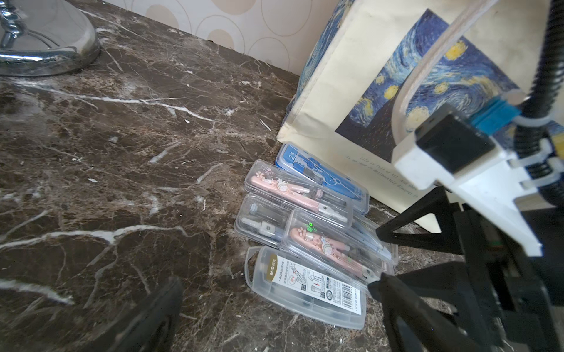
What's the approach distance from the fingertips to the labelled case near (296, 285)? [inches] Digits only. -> 2.6
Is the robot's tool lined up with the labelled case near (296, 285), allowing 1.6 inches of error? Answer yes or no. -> no
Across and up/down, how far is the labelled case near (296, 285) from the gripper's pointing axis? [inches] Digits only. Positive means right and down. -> 0.6, 3.6
